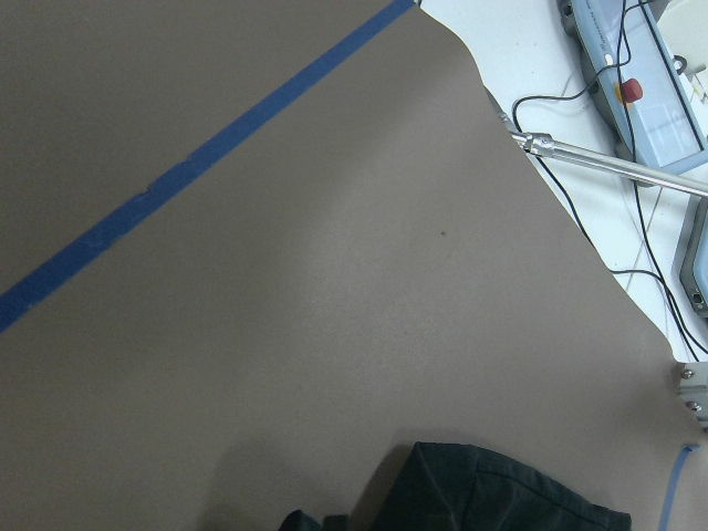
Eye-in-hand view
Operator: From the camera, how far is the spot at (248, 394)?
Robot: approximately 22.5 cm
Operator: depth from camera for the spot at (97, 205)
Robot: approximately 20.8 cm
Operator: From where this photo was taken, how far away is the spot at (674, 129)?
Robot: approximately 74.2 cm
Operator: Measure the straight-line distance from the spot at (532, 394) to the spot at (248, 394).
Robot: approximately 19.2 cm
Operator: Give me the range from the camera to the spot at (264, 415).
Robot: approximately 22.7 cm
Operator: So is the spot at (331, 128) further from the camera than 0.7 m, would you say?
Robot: no
